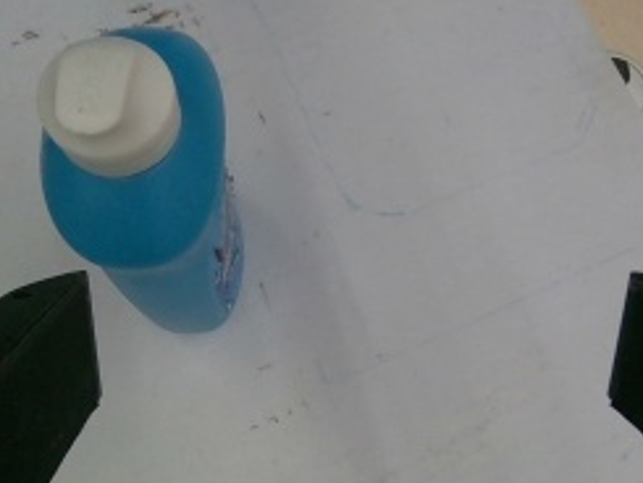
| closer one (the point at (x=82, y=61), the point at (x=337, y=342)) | the point at (x=82, y=61) |
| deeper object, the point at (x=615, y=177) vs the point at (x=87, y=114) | the point at (x=615, y=177) |
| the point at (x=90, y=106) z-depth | 12.3 cm |
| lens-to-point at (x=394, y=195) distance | 33.7 cm |
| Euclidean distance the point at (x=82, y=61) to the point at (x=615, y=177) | 32.6 cm |
